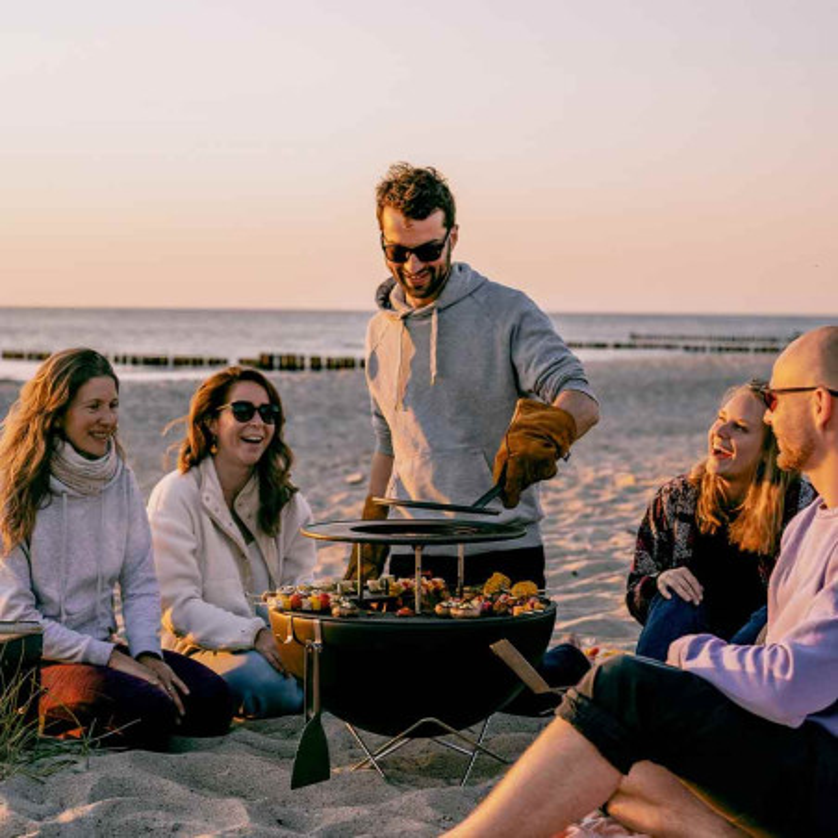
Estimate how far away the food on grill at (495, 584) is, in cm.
434.8
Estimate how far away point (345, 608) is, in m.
4.047
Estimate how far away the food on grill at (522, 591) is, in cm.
424.6
